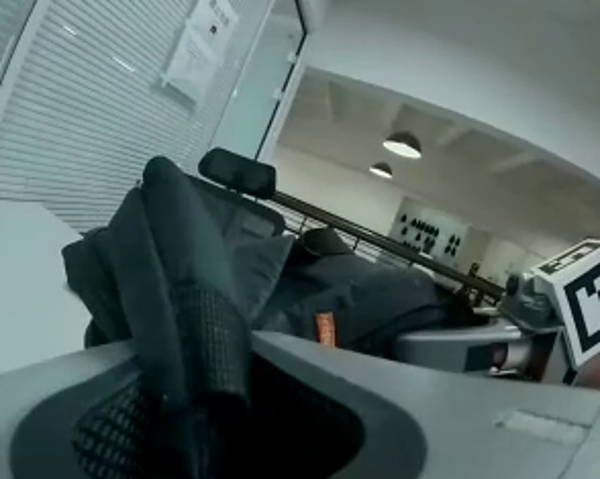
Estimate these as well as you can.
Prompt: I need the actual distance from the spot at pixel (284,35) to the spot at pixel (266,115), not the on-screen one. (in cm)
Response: Just about 60.7 centimeters.

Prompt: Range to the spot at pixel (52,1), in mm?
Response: Approximately 405 millimeters.

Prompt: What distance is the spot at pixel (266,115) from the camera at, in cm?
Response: About 221.7 centimeters from the camera.

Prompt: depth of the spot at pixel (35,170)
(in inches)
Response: Looks like 23.1 inches.

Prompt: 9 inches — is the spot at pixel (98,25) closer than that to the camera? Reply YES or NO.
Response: NO

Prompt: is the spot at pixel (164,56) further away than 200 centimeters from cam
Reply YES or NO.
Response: NO

